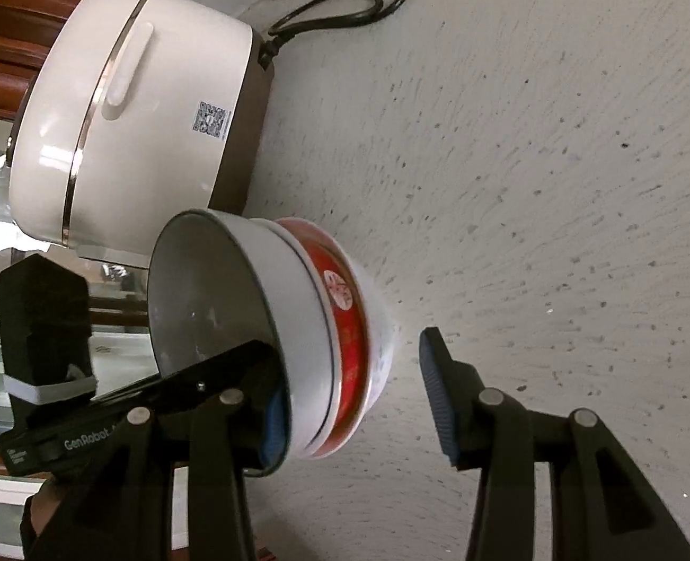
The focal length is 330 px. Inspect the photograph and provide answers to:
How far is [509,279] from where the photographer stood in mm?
107

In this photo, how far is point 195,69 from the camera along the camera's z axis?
171mm

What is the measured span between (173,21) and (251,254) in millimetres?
204

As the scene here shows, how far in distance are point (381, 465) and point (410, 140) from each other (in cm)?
15.1

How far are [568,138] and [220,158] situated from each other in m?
0.207

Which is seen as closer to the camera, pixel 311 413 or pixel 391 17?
pixel 311 413

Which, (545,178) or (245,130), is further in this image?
(245,130)

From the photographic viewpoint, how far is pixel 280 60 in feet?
0.797

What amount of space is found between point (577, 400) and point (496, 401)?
1.58 inches

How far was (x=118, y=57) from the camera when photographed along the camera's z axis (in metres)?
0.126

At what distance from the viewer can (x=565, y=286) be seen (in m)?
0.092

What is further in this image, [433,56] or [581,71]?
[433,56]

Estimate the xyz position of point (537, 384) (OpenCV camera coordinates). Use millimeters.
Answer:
(65, 37, 94)

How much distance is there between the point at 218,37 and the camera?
0.177 metres

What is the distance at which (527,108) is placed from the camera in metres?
0.104

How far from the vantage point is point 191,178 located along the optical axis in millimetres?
199

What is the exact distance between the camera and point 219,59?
0.598ft

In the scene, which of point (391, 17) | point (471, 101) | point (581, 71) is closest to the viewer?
point (581, 71)

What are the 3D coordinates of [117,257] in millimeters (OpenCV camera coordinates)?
(-171, -14, 202)

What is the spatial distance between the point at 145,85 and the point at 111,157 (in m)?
0.051

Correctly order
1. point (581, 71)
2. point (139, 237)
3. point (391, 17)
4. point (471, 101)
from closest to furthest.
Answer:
point (581, 71), point (471, 101), point (391, 17), point (139, 237)

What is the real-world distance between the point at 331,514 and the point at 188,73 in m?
0.281

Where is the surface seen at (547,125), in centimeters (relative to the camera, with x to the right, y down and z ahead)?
(7.9, -5.9, 9.9)
